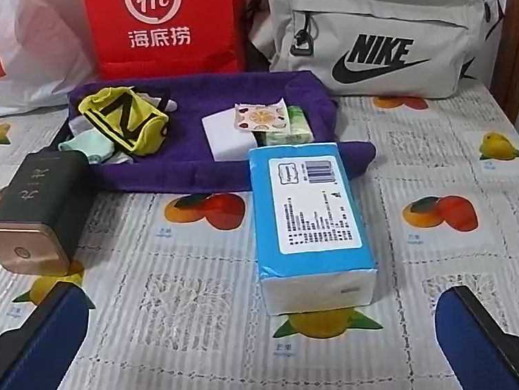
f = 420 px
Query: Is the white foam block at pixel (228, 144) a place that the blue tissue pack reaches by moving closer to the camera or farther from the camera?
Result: farther
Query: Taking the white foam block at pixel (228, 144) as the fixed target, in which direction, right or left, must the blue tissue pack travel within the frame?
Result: left
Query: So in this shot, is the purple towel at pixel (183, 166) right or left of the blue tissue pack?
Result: left
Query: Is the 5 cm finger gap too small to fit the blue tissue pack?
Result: yes
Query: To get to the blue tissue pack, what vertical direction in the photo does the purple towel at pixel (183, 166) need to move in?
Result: down
